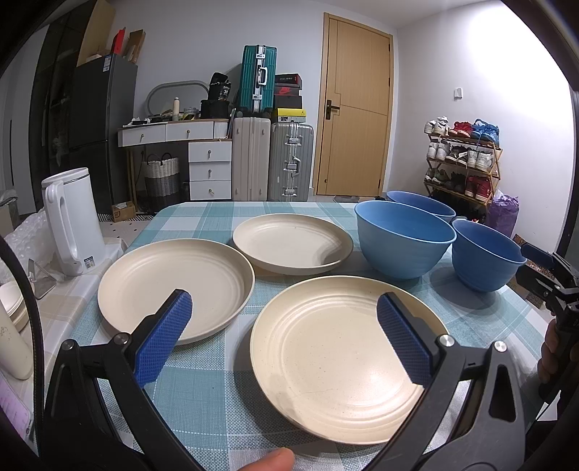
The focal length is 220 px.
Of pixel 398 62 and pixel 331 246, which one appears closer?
pixel 331 246

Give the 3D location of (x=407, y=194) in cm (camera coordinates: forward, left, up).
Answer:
(59.4, -37.7, 10.0)

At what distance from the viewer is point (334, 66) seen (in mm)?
2301

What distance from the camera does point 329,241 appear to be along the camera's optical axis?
1.585 ft

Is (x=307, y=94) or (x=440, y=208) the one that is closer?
(x=440, y=208)

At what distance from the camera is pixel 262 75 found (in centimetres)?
180.1

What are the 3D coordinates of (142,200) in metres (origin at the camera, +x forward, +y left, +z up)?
(2.167, 1.597, 0.300)

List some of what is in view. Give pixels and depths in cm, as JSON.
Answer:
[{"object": "checked counter", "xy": [203, 391], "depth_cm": 16.5}]

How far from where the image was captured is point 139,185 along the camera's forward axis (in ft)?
7.06

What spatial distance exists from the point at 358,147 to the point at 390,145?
0.57 m

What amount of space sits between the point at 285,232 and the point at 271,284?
7.46 inches

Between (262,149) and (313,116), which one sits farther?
(313,116)

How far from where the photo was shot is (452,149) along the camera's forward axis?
1.66 m

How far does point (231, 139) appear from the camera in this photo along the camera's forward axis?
2.00m

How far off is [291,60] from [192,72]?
118.7 centimetres

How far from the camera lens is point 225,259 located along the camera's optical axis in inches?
14.10

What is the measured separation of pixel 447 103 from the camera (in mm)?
1733

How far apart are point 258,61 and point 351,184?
2072mm
